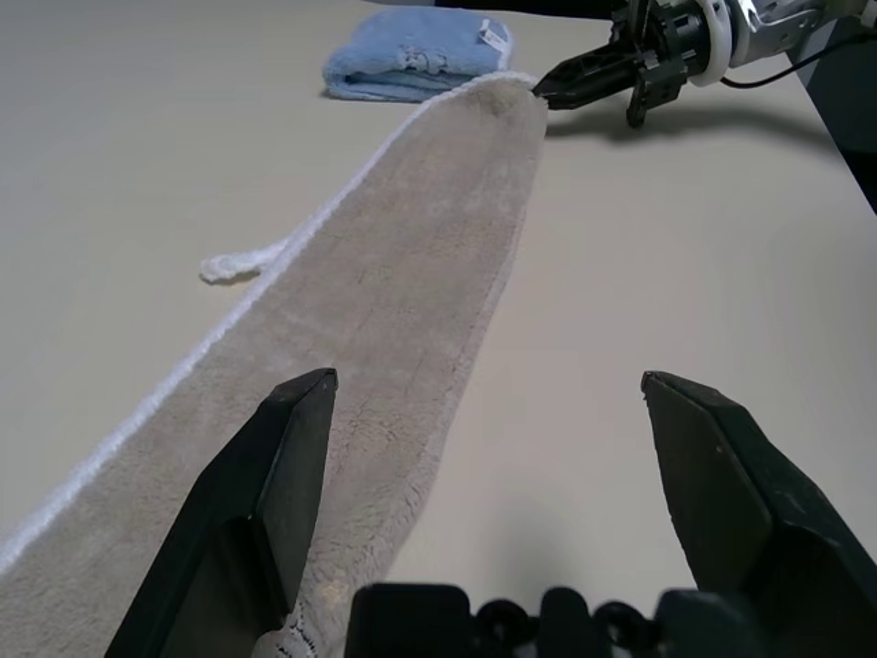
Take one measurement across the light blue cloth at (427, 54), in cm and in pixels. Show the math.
Physical size ~ 15.3 cm
Opposite edges: (332, 54), (509, 54)
Size in pixels = 509 - 332 = 177 px
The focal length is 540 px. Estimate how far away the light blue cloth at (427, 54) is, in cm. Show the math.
Distance = focal length * physical size / size in pixels = 540 * 15.3 / 177 = 46.7 cm
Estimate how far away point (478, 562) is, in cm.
18.1
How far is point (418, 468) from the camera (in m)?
0.204
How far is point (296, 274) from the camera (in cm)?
28.9
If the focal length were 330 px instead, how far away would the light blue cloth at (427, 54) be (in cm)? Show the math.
Distance = focal length * physical size / size in pixels = 330 * 15.3 / 177 = 28.5 cm
